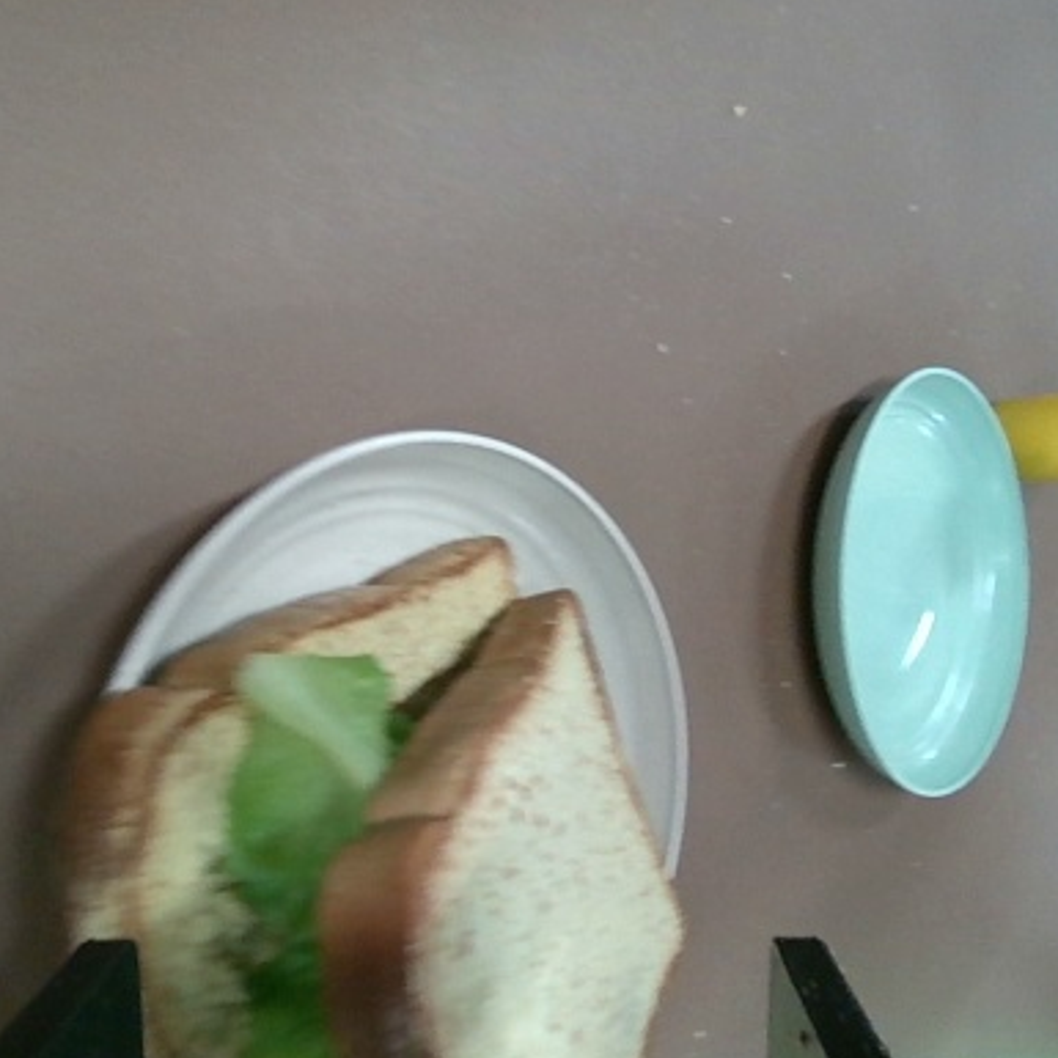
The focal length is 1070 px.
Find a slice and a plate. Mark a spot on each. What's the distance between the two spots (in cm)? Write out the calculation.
Slice: pixel (501, 919), depth ≈ 21.3 cm
Plate: pixel (921, 539), depth ≈ 53.1 cm
Offset in the image plane ≈ 21.8 cm
Depth offset = 53.1 - 21.3 = 31.8 cm
Straight-line distance = √(offset in the image plane² + depth offset²) = √(21.8² + 31.8²) = 38.6 cm
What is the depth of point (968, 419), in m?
0.532
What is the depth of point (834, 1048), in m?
0.118
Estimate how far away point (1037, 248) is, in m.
0.672
